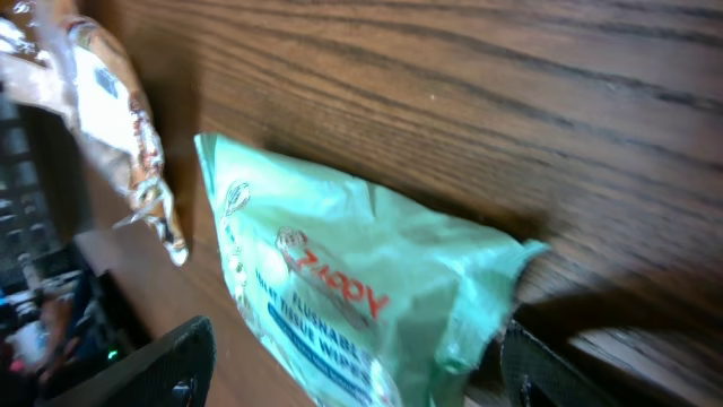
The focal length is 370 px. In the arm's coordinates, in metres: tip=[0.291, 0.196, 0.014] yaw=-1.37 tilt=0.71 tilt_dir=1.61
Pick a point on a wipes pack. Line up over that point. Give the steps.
Wipes pack: at (350, 284)
Spot straight below the gripper: (357, 336)
Offset right in the image ≈ -0.003 m
Offset up in the image ≈ 0.013 m
Image right, in the arm's axes = (cos(yaw), sin(yaw)) = (cos(-1.37), sin(-1.37)) = (0.199, -0.980)
Image up, in the arm's axes = (-sin(yaw), cos(yaw)) = (0.980, 0.199)
Move = offset right × image right + offset up × image up = -0.003 × (0.199, -0.980) + 0.013 × (0.980, 0.199) = (0.012, 0.006) m
New position = tip + move = (0.291, 0.196) + (0.012, 0.006) = (0.303, 0.202) m
Distance to move = √(0.012² + 0.006²) = 0.013 m
Lined up to begin with (within 0.02 m)? 0.013 < 0.02, so yes
